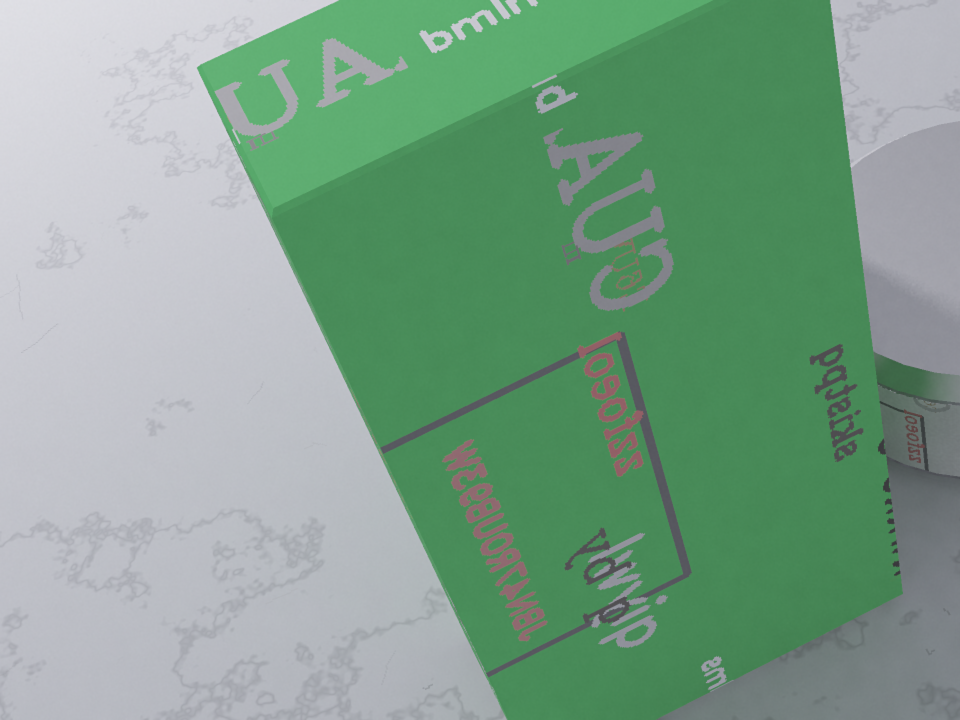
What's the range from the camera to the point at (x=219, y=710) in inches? The point at (x=219, y=710) is at a depth of 15.7 inches.
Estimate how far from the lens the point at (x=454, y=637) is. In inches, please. The camera sees the point at (x=454, y=637) at a depth of 15.6 inches.
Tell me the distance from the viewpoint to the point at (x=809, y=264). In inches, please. The depth of the point at (x=809, y=264) is 11.6 inches.
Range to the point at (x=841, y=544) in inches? The distance from the camera to the point at (x=841, y=544) is 13.9 inches.
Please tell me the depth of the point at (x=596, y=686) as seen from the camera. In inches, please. The z-distance from the camera to the point at (x=596, y=686) is 13.9 inches.
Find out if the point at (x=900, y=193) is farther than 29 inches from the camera no
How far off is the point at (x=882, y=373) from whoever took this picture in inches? The depth of the point at (x=882, y=373) is 14.7 inches.
